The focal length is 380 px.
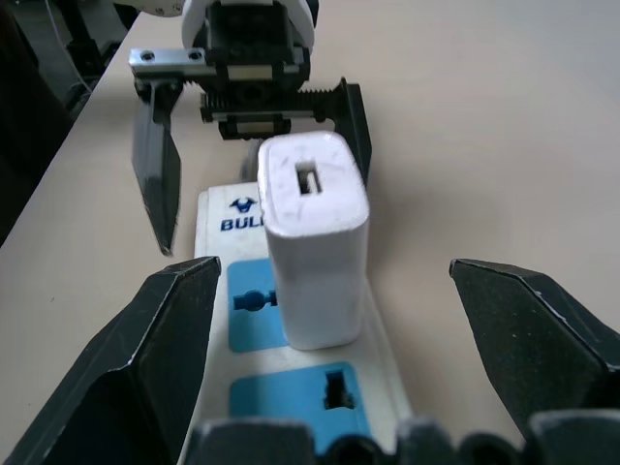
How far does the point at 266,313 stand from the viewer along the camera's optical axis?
118mm

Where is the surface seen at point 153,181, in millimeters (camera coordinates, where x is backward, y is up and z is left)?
(-134, 17, 54)

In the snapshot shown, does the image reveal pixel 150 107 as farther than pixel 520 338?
Yes

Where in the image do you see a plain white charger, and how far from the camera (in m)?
[312,248], 0.086 m

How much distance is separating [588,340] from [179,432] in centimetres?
7.1

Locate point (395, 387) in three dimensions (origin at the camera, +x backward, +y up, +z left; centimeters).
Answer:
(-10.3, -4.2, -2.4)

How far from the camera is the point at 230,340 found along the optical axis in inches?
4.42

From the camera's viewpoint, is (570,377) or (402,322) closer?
(570,377)

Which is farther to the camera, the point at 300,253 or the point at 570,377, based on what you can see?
the point at 300,253

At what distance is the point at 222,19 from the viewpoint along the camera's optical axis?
150 millimetres

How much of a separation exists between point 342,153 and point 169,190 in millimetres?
71

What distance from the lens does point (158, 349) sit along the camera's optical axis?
0.207 feet

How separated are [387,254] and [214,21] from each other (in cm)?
11.6

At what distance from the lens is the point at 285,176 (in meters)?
0.095

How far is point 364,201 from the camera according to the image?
89mm

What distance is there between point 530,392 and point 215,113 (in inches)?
5.85

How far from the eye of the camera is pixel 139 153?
141 millimetres

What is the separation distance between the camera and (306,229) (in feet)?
0.273
